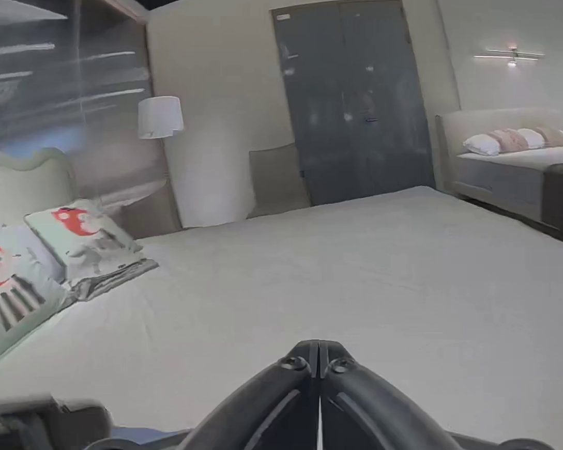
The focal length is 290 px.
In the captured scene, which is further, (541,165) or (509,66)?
(509,66)

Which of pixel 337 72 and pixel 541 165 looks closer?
pixel 541 165

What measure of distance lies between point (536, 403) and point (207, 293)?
687 millimetres

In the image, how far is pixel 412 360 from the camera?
34.6 centimetres

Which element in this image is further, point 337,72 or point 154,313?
point 337,72

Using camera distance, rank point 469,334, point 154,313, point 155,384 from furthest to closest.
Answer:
point 154,313 → point 155,384 → point 469,334

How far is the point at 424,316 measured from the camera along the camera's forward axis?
0.427 meters

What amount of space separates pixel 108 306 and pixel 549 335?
0.989 metres

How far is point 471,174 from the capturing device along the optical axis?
2267 millimetres

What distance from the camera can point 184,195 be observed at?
3.060 m

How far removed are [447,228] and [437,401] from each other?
619 mm

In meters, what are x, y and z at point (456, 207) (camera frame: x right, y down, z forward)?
(0.620, -0.059, 0.921)

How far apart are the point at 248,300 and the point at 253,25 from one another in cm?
296.5

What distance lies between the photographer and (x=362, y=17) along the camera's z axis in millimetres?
2475

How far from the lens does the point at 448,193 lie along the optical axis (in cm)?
279.8

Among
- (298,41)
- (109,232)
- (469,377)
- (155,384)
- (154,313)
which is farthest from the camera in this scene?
(298,41)

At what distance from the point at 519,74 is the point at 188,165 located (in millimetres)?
3990

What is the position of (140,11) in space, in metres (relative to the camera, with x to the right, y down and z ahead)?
(-1.617, -2.240, 2.417)

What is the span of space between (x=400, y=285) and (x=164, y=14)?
3.566 m

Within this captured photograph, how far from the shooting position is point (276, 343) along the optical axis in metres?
0.461

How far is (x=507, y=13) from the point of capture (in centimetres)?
219.1

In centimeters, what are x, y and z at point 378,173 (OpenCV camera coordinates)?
(100.1, -53.9, 290.2)

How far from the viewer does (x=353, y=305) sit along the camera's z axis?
52.1 centimetres
